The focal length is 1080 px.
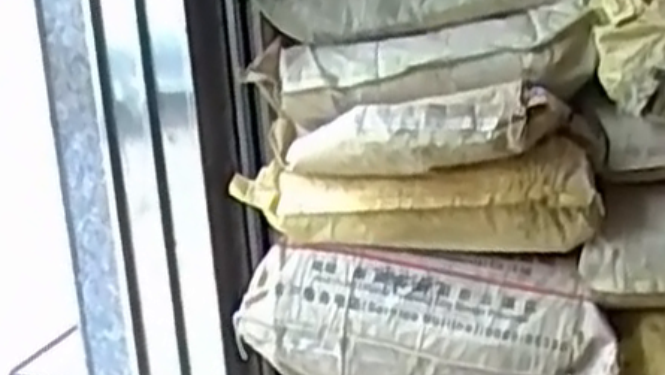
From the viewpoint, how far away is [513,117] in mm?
1191

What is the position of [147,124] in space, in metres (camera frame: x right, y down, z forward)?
(-0.241, -0.082, 1.399)

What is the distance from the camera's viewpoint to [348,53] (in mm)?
1274

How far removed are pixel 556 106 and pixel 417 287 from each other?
0.904ft

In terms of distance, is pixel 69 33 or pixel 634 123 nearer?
pixel 634 123

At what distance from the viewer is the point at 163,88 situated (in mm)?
1358

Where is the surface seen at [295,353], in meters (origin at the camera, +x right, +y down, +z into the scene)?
(-0.047, 0.208, 1.365)

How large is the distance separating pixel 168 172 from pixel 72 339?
24.58 inches

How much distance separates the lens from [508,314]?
1.281 metres

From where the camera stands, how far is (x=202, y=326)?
1.431 m

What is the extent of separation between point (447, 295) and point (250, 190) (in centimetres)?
27.6

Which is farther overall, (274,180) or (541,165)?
(274,180)

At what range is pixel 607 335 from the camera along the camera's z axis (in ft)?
4.066

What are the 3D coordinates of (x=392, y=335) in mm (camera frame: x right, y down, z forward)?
(72, 176, 1298)

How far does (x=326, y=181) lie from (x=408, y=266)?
0.145 m

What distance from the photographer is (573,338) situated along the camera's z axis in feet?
4.096

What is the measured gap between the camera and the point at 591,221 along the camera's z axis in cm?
120.3

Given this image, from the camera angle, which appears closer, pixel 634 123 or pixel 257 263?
pixel 634 123

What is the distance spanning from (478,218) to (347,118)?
190mm

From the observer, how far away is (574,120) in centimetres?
123.7

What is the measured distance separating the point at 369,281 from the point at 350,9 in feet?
1.099
